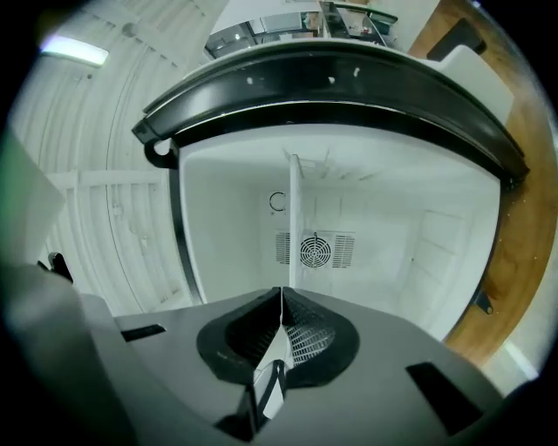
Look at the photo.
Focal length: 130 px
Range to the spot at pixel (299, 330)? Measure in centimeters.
About 7.8 centimeters.

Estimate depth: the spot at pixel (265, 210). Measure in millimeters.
The camera is 311 millimeters from the spot at pixel (265, 210).

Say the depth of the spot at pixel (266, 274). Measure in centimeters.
Estimated at 34.5 centimeters.

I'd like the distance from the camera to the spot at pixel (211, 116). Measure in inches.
Its depth is about 2.8 inches.

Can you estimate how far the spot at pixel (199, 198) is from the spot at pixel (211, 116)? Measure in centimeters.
That's roughly 8.8 centimeters.

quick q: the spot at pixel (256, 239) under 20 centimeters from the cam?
no

